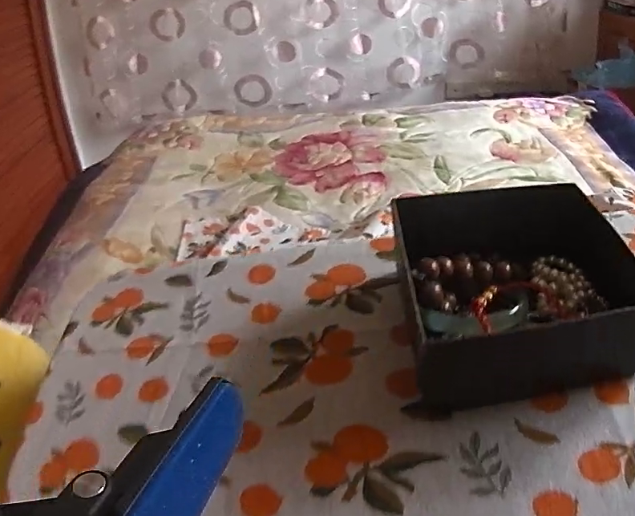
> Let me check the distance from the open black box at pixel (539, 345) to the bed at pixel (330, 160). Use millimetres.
The straight-line distance between the open black box at pixel (539, 345) and the bed at pixel (330, 160) is 970mm.
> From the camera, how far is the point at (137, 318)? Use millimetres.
The distance between the lens and the point at (137, 318) is 342mm.
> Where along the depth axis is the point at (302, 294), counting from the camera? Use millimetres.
The distance between the camera and the point at (302, 294) comes out to 335mm.
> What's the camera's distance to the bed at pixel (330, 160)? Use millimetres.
The distance from the camera to the bed at pixel (330, 160) is 1137mm.
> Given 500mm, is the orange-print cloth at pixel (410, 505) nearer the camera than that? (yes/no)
yes
